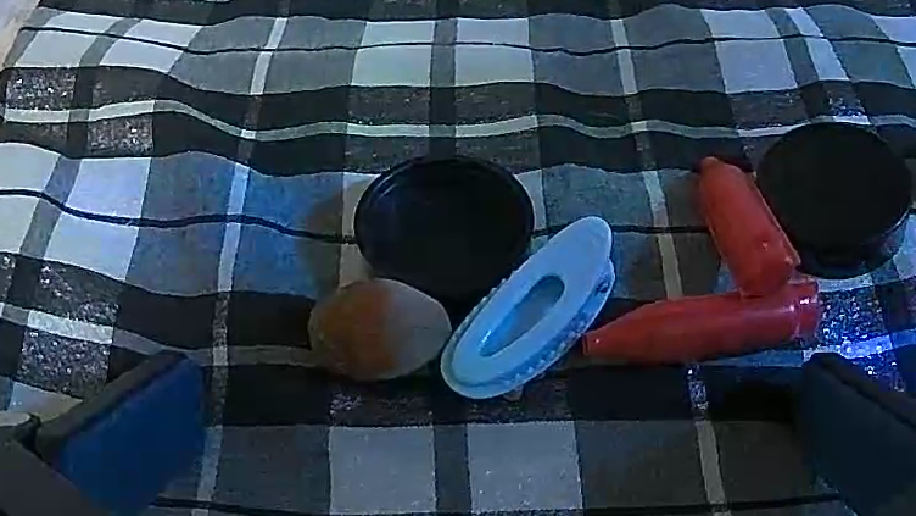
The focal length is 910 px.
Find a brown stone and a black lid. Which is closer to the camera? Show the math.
Brown stone: pixel (378, 331), depth ≈ 15.1 cm
Black lid: pixel (443, 222), depth ≈ 17.2 cm
Compare the depths: 15.1 < 17.2
Closer: brown stone
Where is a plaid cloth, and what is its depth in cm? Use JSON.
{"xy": [571, 11], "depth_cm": 24.2}
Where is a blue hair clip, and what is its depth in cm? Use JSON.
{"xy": [528, 310], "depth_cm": 15.6}
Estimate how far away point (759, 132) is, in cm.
20.4
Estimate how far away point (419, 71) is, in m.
0.217
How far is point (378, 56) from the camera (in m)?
0.221
